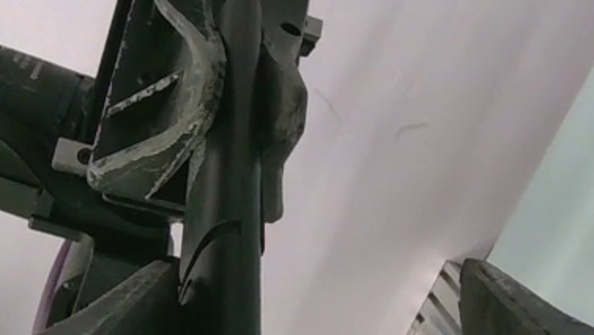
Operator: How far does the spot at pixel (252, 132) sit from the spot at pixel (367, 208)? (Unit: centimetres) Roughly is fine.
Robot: about 57 cm
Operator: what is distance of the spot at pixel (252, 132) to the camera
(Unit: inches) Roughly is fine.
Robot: about 7 in
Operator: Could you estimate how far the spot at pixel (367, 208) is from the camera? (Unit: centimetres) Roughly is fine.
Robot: about 73 cm
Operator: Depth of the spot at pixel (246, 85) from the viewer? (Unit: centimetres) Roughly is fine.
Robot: about 17 cm
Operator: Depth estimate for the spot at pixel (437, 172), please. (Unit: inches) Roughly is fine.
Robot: about 29 in
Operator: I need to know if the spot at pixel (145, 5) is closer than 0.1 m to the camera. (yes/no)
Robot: no
